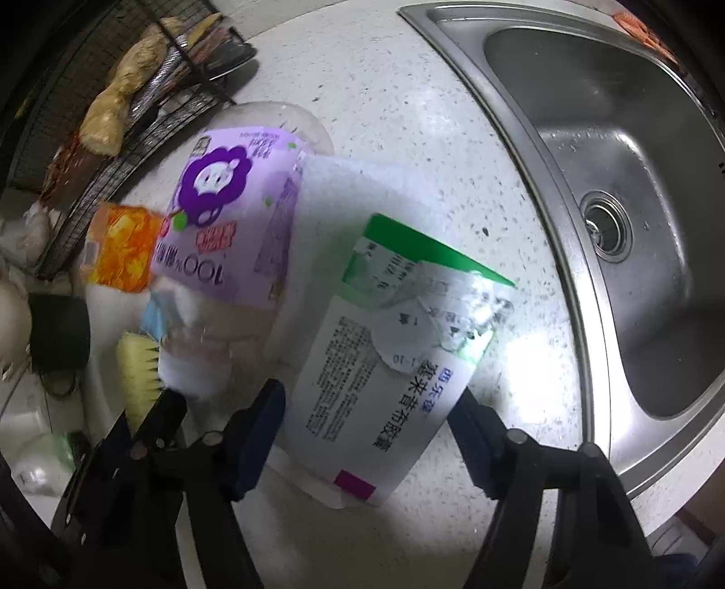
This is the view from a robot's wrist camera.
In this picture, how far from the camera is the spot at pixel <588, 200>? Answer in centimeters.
Around 24.1 cm.
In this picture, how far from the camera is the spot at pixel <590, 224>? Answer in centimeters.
The spot at pixel <590, 224> sits about 24.4 cm away.
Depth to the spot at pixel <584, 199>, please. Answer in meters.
It's 0.242 m away.
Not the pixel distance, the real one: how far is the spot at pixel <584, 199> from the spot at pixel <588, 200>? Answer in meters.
approx 0.007 m
